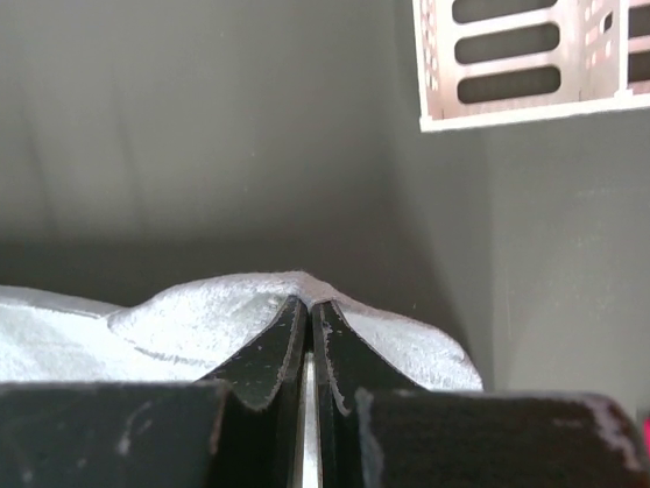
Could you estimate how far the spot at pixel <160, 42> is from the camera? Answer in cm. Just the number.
34.0
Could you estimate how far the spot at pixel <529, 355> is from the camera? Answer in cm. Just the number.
30.8
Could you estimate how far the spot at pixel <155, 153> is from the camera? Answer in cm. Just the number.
36.5
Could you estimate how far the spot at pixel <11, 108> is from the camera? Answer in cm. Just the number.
40.3
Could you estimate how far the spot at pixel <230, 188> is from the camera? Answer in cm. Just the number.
35.1
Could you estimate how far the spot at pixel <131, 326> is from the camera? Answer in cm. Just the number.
37.3
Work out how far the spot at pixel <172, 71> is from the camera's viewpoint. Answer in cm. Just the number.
34.3
